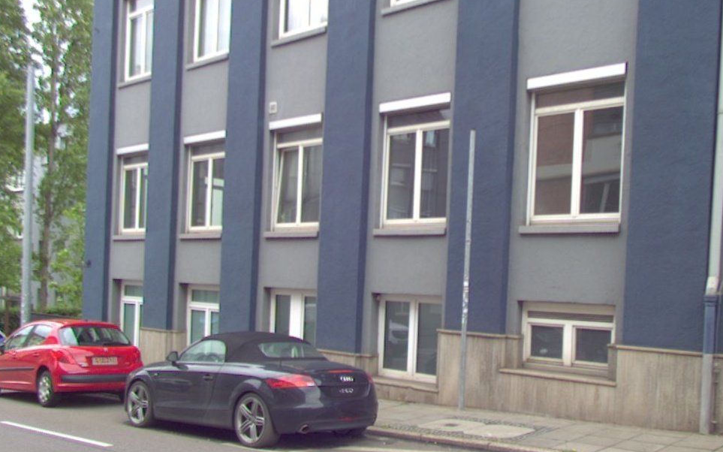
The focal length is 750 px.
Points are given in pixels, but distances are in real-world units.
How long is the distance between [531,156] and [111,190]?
12.1 meters

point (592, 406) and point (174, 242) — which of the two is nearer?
point (592, 406)

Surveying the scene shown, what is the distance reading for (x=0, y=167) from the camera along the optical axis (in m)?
27.8

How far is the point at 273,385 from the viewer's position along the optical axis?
8.49 metres

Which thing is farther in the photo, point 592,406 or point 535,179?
point 535,179

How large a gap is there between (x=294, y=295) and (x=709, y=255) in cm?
804

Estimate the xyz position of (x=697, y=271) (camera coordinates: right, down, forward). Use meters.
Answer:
(4.25, 0.56, 9.33)

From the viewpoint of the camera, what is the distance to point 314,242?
14253 mm

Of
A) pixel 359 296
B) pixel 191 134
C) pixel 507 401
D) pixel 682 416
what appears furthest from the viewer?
pixel 191 134

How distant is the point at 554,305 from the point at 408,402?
2916 mm

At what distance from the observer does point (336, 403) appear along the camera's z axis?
8702mm

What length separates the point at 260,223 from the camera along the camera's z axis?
50.6 ft

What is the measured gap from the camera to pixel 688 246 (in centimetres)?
941

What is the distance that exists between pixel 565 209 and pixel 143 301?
1026cm

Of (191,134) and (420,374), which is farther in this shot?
(191,134)

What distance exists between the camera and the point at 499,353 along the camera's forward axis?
1111 centimetres

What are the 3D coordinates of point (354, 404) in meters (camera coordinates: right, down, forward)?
(-0.07, 2.07, 8.81)

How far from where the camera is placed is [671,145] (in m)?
9.65

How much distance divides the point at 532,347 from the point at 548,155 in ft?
10.9

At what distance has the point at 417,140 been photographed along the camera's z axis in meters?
14.6

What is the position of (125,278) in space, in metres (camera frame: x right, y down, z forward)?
(-5.85, 1.29, 18.75)

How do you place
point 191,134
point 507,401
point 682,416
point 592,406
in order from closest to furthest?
point 682,416 → point 592,406 → point 507,401 → point 191,134

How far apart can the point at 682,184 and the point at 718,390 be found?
257 centimetres
